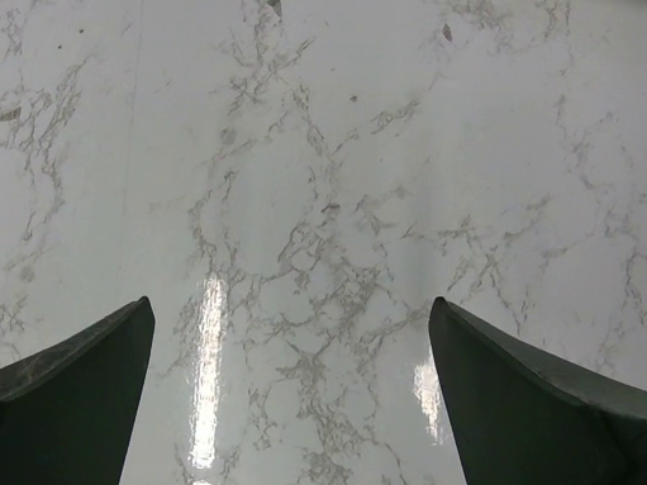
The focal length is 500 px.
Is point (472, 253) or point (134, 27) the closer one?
point (472, 253)

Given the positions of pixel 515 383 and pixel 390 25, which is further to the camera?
pixel 390 25

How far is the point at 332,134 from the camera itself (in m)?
0.359

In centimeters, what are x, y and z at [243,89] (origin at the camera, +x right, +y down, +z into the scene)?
(-6.1, -11.6, 37.1)

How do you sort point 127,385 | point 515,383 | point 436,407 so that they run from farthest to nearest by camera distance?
1. point 436,407
2. point 127,385
3. point 515,383

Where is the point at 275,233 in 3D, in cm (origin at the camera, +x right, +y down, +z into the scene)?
(-3.5, -0.6, 35.6)

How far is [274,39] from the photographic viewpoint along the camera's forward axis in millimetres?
372

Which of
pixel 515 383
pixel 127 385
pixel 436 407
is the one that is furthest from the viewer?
pixel 436 407

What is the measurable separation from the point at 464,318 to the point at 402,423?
0.230m

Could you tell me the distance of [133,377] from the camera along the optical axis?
0.130 m

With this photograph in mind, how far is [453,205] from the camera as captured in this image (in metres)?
0.344

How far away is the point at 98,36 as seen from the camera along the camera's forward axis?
391 mm

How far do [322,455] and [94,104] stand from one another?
0.318 metres

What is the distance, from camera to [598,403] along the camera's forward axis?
0.076 metres

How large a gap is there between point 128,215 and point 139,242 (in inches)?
0.91

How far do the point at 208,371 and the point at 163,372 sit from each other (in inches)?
1.34

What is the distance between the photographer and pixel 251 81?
37.1 centimetres

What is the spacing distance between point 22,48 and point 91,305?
22.7cm

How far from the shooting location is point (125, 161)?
0.376m

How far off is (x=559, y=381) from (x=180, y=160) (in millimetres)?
332

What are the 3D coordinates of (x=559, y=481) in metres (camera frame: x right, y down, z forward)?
(0.037, 0.038, 0.080)

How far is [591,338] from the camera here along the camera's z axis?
32.5 cm

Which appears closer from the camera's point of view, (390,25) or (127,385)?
(127,385)
